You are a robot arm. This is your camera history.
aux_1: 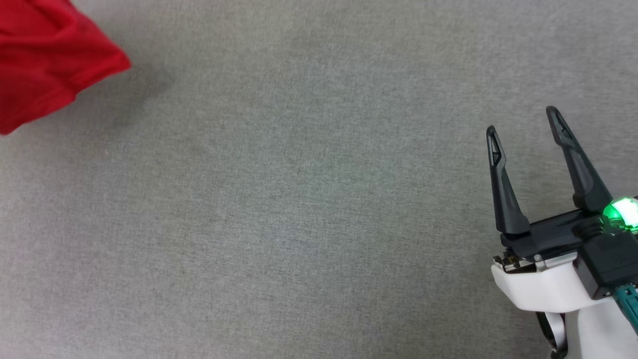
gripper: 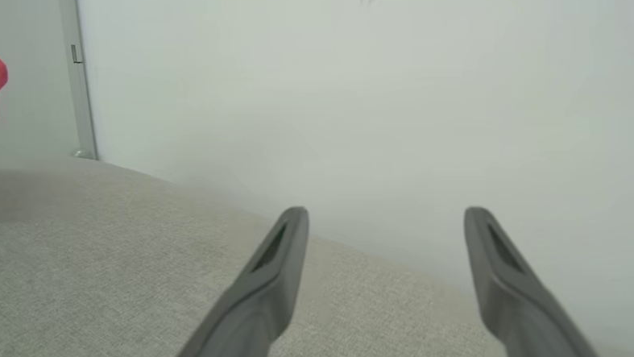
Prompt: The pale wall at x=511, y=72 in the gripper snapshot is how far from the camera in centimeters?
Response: 44.1 centimeters

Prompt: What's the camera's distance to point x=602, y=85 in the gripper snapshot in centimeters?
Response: 38.9 centimeters

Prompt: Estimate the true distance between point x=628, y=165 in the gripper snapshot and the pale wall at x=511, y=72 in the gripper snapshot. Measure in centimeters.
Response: 17.1 centimeters

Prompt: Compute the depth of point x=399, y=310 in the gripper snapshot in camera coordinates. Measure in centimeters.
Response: 30.2 centimeters

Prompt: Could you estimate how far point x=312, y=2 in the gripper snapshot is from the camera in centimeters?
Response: 57.8 centimeters

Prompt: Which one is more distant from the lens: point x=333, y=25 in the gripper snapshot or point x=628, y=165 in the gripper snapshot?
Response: point x=333, y=25 in the gripper snapshot

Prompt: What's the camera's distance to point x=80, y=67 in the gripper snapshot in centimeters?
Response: 92.1 centimeters

